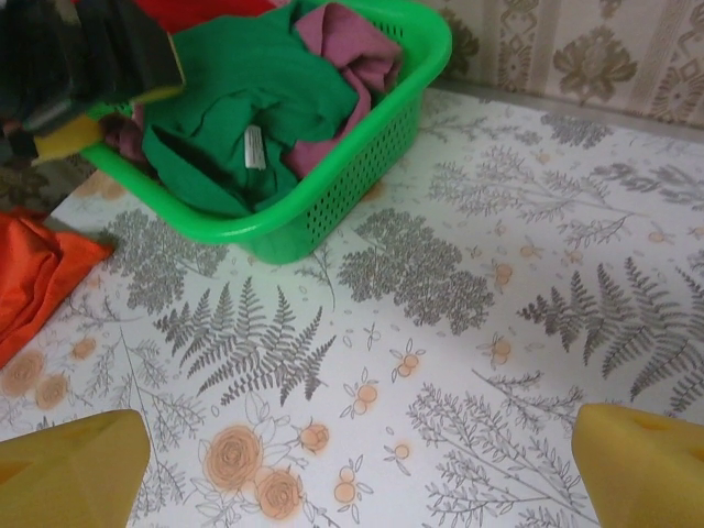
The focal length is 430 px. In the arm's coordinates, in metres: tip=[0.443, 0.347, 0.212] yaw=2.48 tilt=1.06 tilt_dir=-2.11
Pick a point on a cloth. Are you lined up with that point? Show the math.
Cloth: at (45, 263)
Spot straight below the gripper: (428, 509)
Gap right in the image ≈ -0.309 m
Gap up in the image ≈ 0.192 m
Image right, in the arm's axes = (cos(yaw), sin(yaw)) = (cos(2.48), sin(2.48)) = (-0.789, 0.614)
Image up, in the arm's axes = (-sin(yaw), cos(yaw)) = (-0.614, -0.789)
Move = gap right × image right + gap up × image up = -0.309 × (-0.789, 0.614) + 0.192 × (-0.614, -0.789) = (0.126, -0.341) m
Goal = tip + move = (0.443, 0.347) + (0.126, -0.341) = (0.569, 0.006) m
Length of the move = √(0.126² + (-0.341)²) = 0.364 m
Lined up (within 0.02 m)? 0.364 ≥ 0.02, so no
